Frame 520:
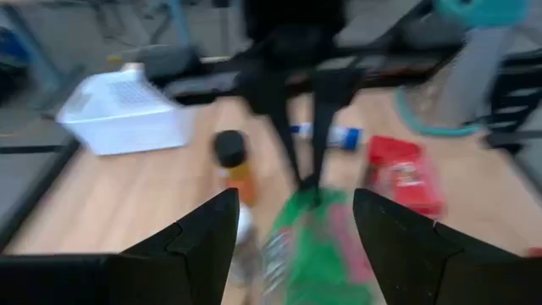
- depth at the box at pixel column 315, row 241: 13.2 centimetres
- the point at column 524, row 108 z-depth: 58.8 centimetres
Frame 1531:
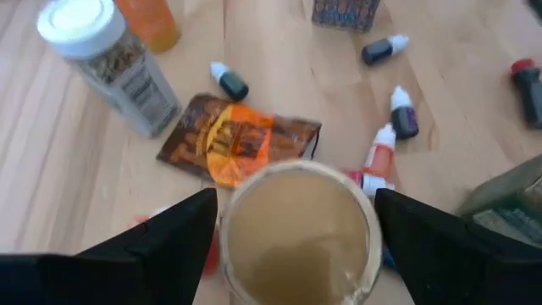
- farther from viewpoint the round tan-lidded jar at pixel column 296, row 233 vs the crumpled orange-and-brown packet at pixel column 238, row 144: the crumpled orange-and-brown packet
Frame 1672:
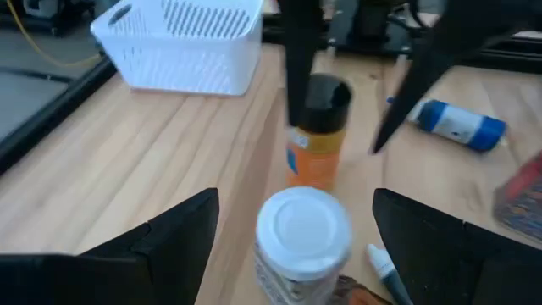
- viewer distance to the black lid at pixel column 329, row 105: 18.3 centimetres
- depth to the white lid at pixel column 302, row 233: 12.8 centimetres
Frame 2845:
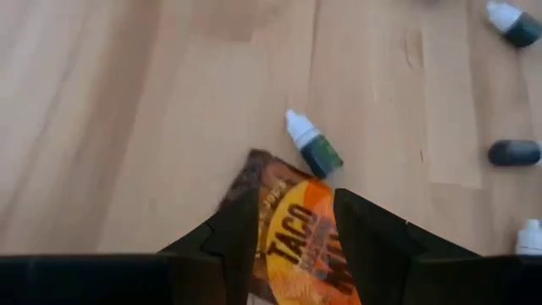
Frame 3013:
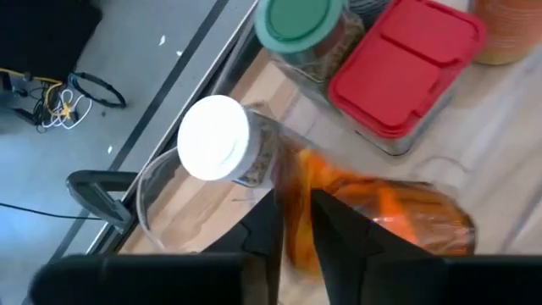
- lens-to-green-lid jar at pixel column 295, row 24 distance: 12.6 centimetres
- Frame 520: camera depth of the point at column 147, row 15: 309.1 centimetres
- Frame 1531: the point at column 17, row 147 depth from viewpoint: 24.7 centimetres
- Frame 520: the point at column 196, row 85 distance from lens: 17.0 centimetres
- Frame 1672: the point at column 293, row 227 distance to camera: 12.9 centimetres
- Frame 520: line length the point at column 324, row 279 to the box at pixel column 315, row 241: 1.8 centimetres
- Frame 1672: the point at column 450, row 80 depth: 38.6 centimetres
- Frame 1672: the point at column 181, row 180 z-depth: 28.0 centimetres
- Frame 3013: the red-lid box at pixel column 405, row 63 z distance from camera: 12.9 centimetres
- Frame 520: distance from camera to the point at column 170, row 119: 43.7 centimetres
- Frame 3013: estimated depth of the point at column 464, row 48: 11.9 centimetres
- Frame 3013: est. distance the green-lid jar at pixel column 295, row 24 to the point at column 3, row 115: 297.2 centimetres
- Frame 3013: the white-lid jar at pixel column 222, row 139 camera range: 13.5 centimetres
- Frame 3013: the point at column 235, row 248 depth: 6.1 centimetres
